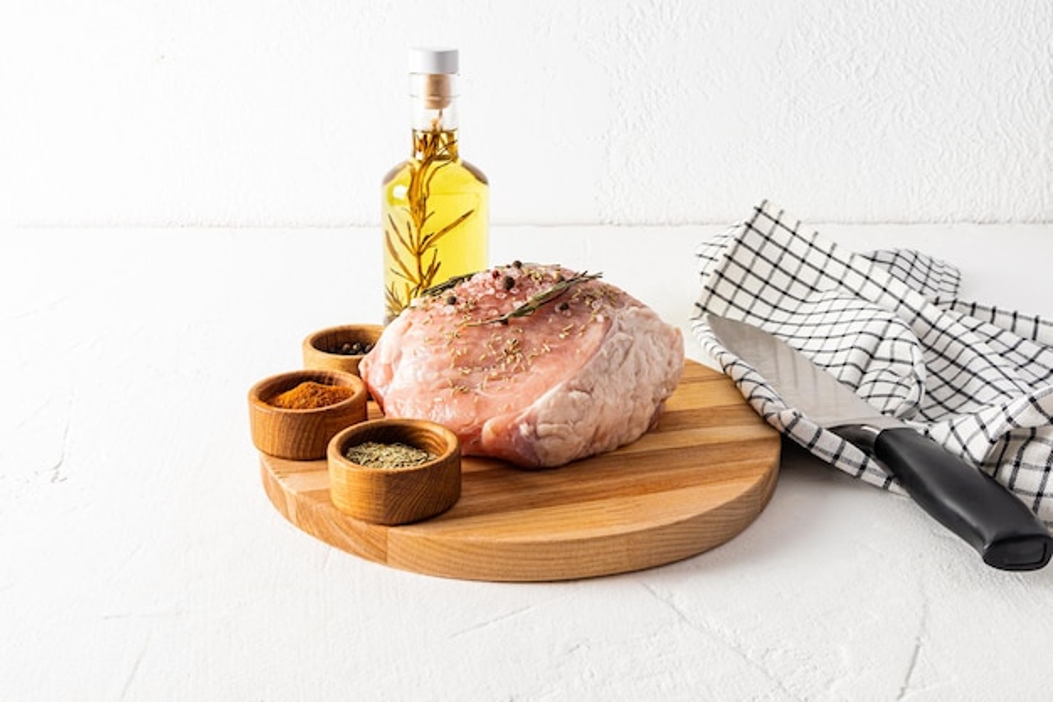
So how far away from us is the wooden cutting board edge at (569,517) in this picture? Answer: approx. 102.4 centimeters
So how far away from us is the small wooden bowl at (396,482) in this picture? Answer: approx. 100.1 centimeters
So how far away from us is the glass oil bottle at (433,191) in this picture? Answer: approx. 125.9 centimeters
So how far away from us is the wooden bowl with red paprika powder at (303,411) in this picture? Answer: approx. 106.7 centimeters
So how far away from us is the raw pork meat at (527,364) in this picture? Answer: approx. 107.8 centimeters
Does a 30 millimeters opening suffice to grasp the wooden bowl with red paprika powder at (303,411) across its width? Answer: no
